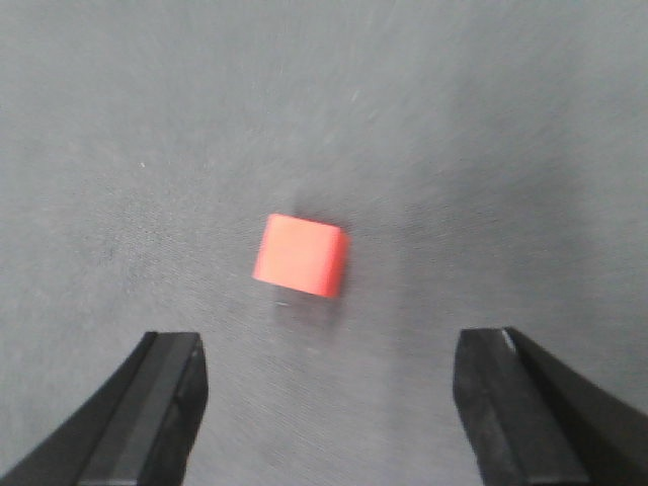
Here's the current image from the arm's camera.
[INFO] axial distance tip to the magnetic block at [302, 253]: 13 centimeters
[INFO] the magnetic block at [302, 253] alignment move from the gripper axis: Left: 1 centimeter, then down: 3 centimeters
